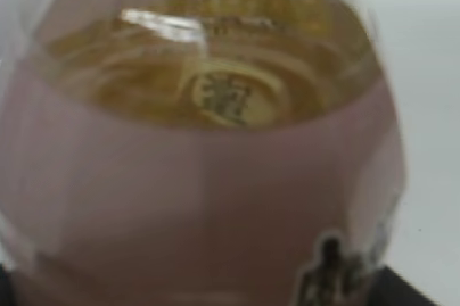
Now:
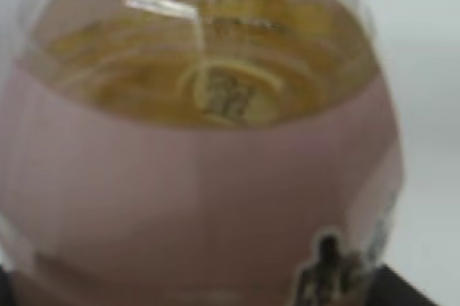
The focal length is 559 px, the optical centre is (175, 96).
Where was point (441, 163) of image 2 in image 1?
[440, 139]
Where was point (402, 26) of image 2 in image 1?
[398, 1]
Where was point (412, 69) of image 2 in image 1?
[409, 45]
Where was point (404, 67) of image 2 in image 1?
[401, 43]
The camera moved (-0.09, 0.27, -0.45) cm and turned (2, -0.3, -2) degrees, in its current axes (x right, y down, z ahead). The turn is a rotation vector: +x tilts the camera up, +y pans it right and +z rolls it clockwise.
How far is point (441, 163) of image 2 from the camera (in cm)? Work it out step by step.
Match in image 1: (440, 139)
Lens distortion: small
Corrected for the turn = (440, 139) rotated by (-2, 0.3, 2) degrees = (443, 168)
Parallax in y = 168 − 163 = 5 px, too small to triangulate
Estimated depth ≈ 30.1 cm
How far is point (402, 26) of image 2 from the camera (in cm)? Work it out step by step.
Match in image 1: (398, 1)
Lens distortion: small
Corrected for the turn = (398, 1) rotated by (-2, 0.3, 2) degrees = (403, 29)
Parallax in y = 29 − 26 = 3 px, too small to triangulate
Estimated depth ≈ 42.3 cm
